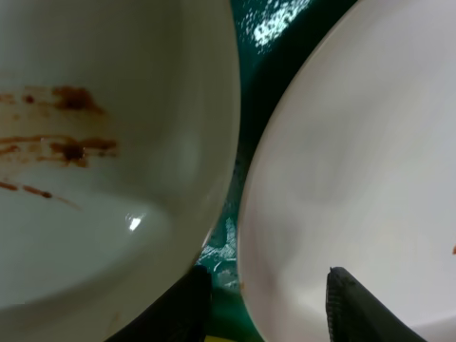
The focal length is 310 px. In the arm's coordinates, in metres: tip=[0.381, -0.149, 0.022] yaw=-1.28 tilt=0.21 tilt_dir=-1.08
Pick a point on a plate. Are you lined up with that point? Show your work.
Plate: pixel (408, 189)
Going straight down, the gripper lands at: (254, 240)
Gap right in the picture ~ 0.063 m
Gap up in the picture ~ 0.014 m
Picture right, in the arm's axes = (cos(yaw), sin(yaw)) = (cos(-1.28), sin(-1.28)) = (0.287, -0.958)
Picture up, in the arm's axes = (-sin(yaw), cos(yaw)) = (0.958, 0.287)
Move = gap right * picture right + gap up * picture up = 0.063 * (0.287, -0.958) + 0.014 * (0.958, 0.287) = (0.031, -0.056) m
Target = tip + move = (0.381, -0.149) + (0.031, -0.056) = (0.412, -0.205) m
Length of the move = sqrt(0.031**2 + (-0.056)**2) = 0.064 m
Lined up (within 0.02 m)? 0.064 >= 0.02, so no
